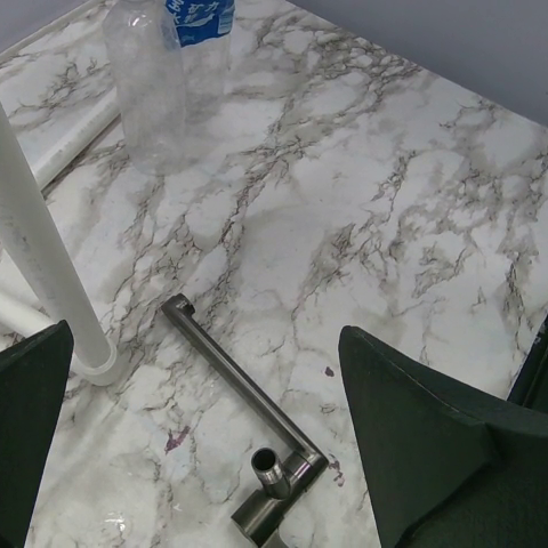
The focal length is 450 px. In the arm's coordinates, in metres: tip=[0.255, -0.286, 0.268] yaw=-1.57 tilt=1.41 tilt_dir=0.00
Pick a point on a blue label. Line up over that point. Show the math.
Blue label: at (202, 19)
Where the gripper would land: (203, 461)
Error right in the picture ≈ -0.013 m
Error up in the picture ≈ 0.386 m
Picture right, in the arm's axes = (cos(yaw), sin(yaw)) = (cos(-1.57), sin(-1.57)) = (0.001, -1.000)
Picture up, in the arm's axes = (-sin(yaw), cos(yaw)) = (1.000, 0.001)
Move = error right × picture right + error up × picture up = -0.013 × (0.001, -1.000) + 0.386 × (1.000, 0.001) = (0.386, 0.013) m
Target = tip + move = (0.255, -0.286) + (0.386, 0.013) = (0.641, -0.273) m
Length of the move = √(0.386² + 0.013²) = 0.386 m
Lined up already (within 0.02 m)? 0.386 ≥ 0.02, so no
